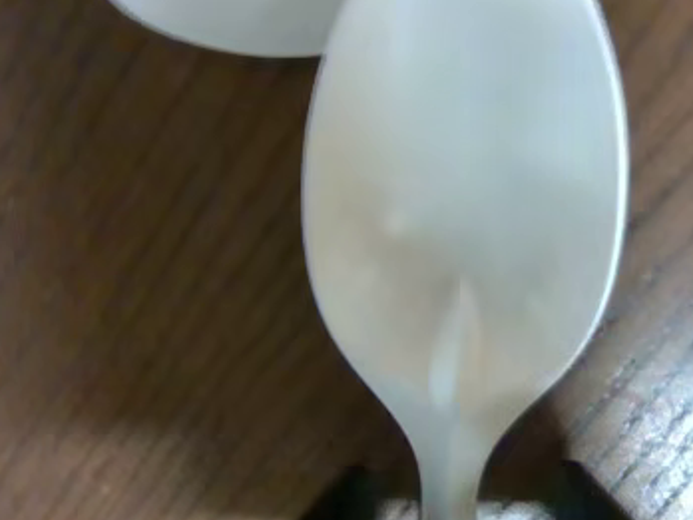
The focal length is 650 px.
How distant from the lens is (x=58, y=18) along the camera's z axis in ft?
0.302

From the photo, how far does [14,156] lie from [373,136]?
5.2cm

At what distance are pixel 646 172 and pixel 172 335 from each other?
71 mm

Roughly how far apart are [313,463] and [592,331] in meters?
0.047

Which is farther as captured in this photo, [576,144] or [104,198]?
[104,198]

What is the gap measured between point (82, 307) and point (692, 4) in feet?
0.306

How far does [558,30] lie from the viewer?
0.237 ft

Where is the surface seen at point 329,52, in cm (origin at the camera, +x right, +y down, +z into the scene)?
(-0.2, -2.4, 7.8)

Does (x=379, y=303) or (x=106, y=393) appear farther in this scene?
(x=106, y=393)

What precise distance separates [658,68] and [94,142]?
7.6cm

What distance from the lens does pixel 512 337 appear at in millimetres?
81

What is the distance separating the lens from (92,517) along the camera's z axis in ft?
0.361

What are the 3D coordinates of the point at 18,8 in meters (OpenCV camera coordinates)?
(-0.042, -0.033, 0.093)

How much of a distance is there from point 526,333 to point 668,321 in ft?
0.072

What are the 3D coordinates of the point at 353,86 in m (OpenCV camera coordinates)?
(0.001, -0.021, 0.078)

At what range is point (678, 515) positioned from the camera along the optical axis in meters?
0.090

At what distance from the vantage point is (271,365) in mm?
97

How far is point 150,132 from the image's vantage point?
0.305 ft

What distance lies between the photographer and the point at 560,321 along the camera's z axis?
0.079 m

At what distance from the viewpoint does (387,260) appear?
0.267 feet
